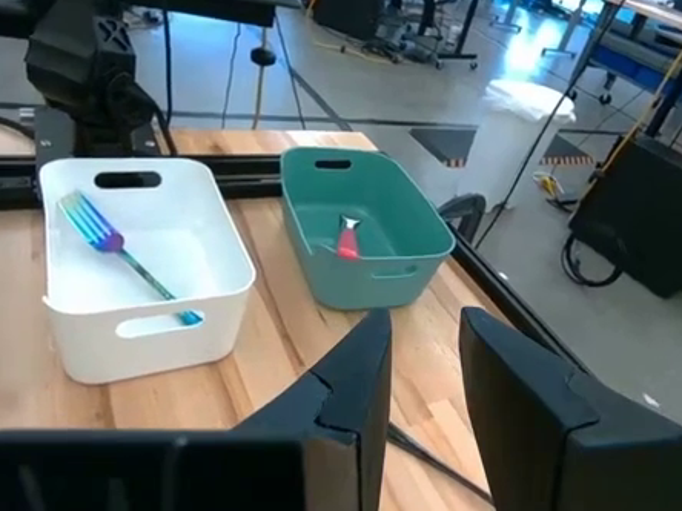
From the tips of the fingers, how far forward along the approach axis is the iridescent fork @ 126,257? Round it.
12 inches
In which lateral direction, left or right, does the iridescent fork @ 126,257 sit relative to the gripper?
left
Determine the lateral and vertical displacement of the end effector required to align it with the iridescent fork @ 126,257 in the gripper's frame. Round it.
9 inches left, 4 inches down
